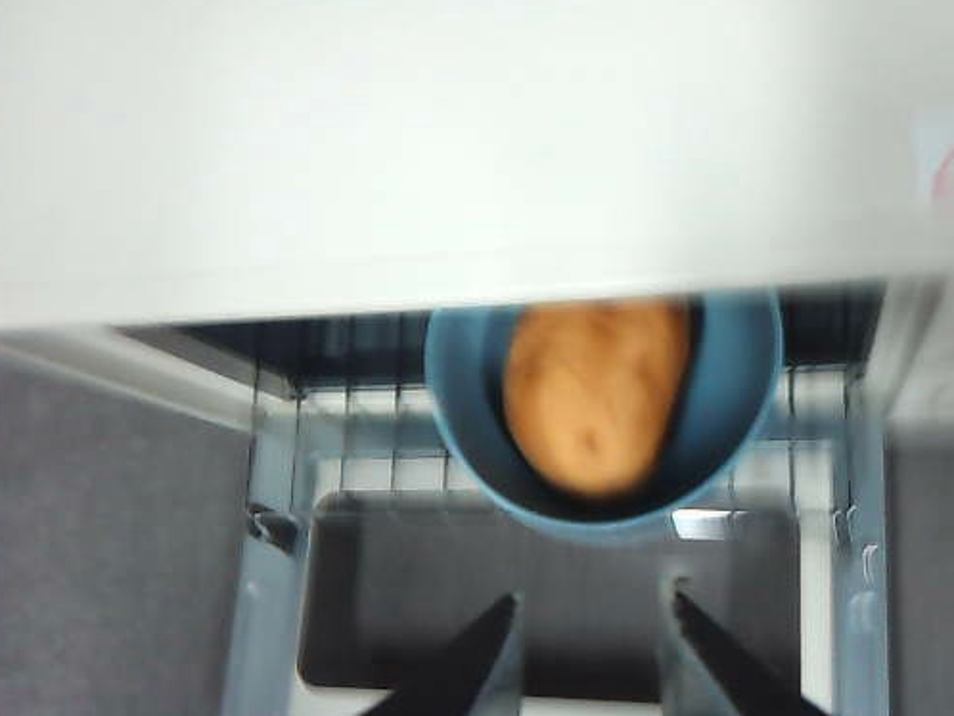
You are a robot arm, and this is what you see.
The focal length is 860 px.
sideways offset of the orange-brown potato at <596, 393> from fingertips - 0.001 meters left
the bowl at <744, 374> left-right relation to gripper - right
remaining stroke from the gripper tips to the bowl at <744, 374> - 0.173 meters
